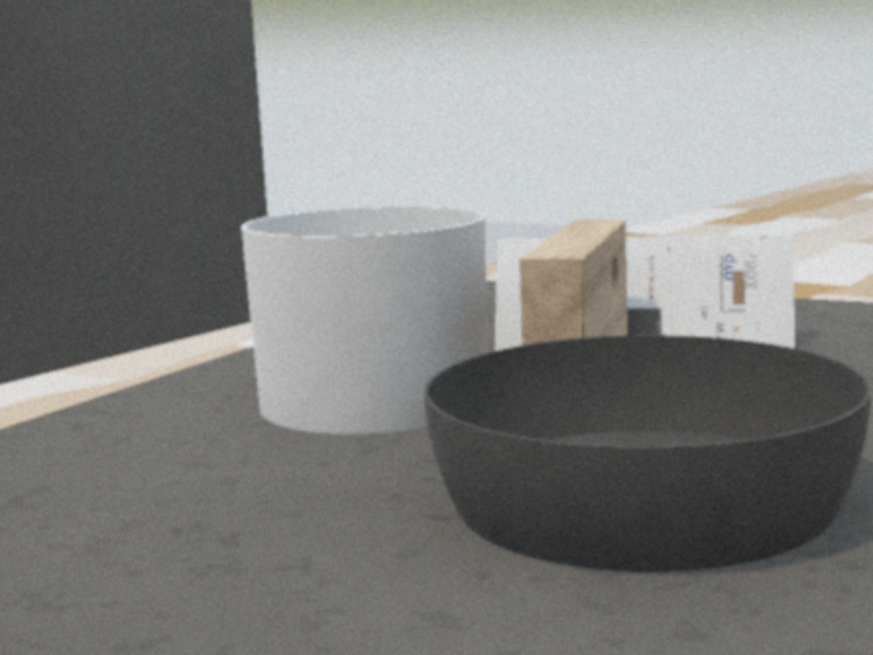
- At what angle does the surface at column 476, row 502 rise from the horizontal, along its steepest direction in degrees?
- 73°
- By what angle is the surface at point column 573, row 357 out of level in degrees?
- 86°
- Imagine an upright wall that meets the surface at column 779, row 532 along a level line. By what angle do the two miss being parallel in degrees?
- 20°
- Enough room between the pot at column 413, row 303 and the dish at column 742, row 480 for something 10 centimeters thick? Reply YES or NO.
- NO
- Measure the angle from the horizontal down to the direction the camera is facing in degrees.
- 12°
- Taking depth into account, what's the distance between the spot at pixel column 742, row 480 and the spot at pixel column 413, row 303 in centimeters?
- 19 centimeters
